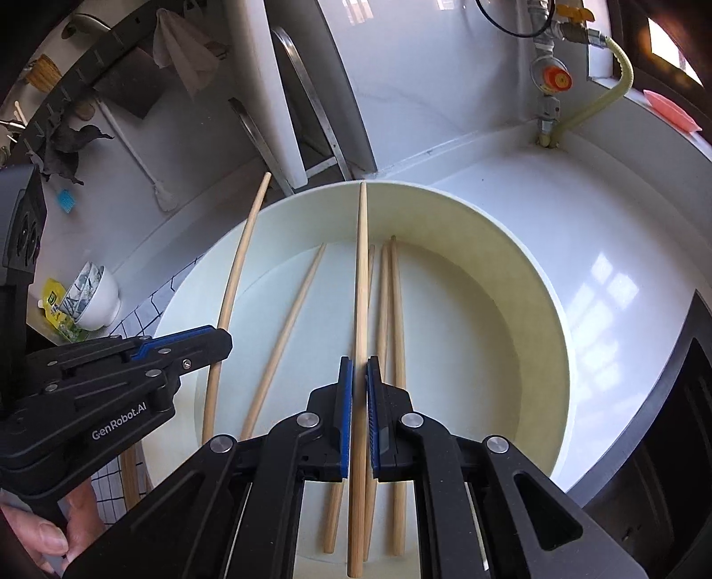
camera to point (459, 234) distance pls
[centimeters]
~18.3 centimeters
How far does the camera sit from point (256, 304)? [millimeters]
~244 millimeters
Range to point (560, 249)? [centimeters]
~21.1 centimeters
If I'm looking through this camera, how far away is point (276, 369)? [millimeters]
~203 millimeters
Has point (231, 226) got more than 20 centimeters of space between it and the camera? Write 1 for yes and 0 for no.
1
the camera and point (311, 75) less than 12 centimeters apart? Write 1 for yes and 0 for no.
0
